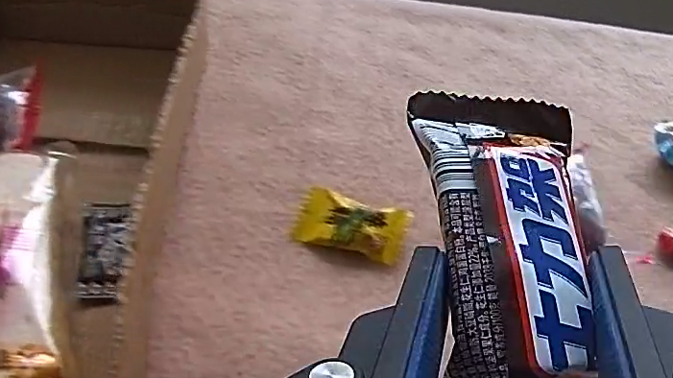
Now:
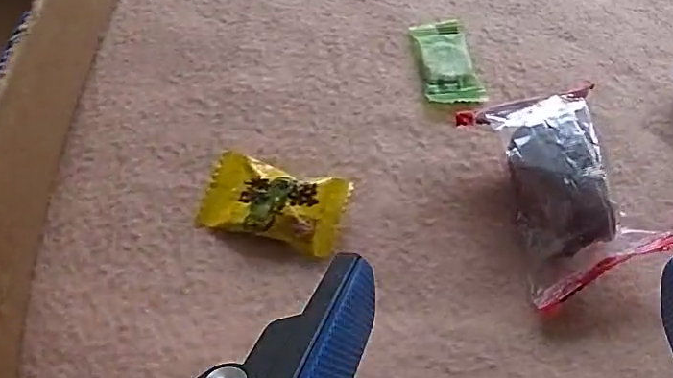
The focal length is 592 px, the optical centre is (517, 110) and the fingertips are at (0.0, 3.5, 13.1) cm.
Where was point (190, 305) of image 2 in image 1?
[290, 297]
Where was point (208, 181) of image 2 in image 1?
[300, 208]
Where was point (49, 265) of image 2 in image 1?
[169, 266]
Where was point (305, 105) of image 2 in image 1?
[369, 155]
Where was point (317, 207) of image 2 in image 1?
[386, 228]
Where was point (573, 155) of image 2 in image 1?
[574, 193]
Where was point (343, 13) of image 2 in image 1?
[392, 86]
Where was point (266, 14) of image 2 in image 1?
[332, 84]
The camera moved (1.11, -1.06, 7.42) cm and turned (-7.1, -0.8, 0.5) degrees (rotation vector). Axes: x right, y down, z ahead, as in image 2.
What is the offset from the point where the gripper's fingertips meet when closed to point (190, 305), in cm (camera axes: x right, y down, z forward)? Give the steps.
Same point in image 1: (290, 297)
Lens distortion: too large to triangulate
Depth by eye ~ 15.2 cm
Right of the camera ~ -9.9 cm
Down from the camera ~ 5.9 cm
Offset = (right, down, depth) - fingertips = (-9.9, 5.9, 15.2) - (0.0, 3.5, 13.1) = (-9.9, 2.4, 2.1) cm
Between the fingers? no
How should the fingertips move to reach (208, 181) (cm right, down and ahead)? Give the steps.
Same point in image 1: (300, 208)
Lens distortion: too large to triangulate
Depth by eye ~ 18.1 cm
Right of the camera ~ -10.5 cm
Down from the camera ~ 2.4 cm
Offset = (right, down, depth) - fingertips = (-10.5, 2.4, 18.1) - (0.0, 3.5, 13.1) = (-10.5, -1.1, 5.0) cm
Between the fingers? no
